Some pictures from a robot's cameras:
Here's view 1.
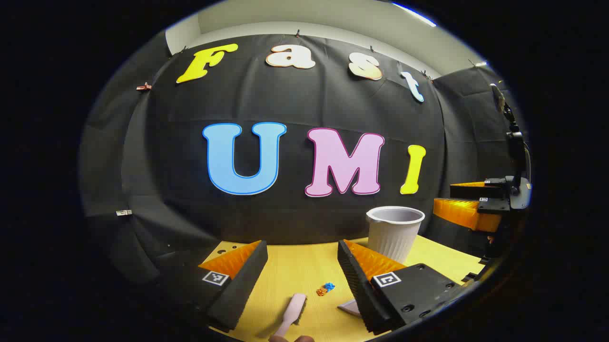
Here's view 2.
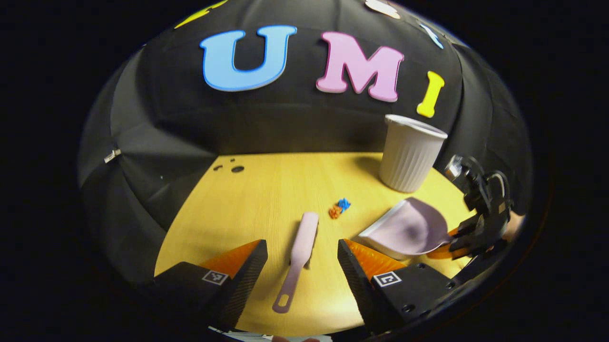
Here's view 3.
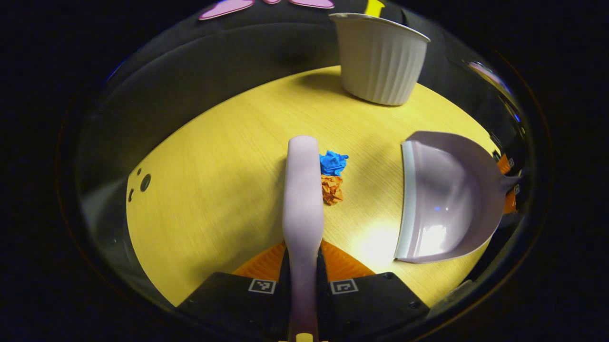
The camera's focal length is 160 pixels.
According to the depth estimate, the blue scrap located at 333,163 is 7.2 in from the camera.
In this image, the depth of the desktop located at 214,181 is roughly 8.2 in.
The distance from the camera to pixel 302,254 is 3.9 in.
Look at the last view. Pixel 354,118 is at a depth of 10.2 in.
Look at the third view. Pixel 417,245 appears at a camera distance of 5.3 in.
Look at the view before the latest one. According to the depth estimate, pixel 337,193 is 17.2 in from the camera.
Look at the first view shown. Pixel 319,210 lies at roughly 24.6 in from the camera.
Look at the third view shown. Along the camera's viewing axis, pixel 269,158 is 8.8 in out.
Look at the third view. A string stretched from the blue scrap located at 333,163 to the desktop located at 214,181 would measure 7.0 in.
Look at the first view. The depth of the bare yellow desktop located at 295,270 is 18.0 in.
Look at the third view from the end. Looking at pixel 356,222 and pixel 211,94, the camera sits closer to pixel 211,94.
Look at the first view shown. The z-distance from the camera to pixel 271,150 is 21.9 in.
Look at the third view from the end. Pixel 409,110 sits 26.4 in from the camera.
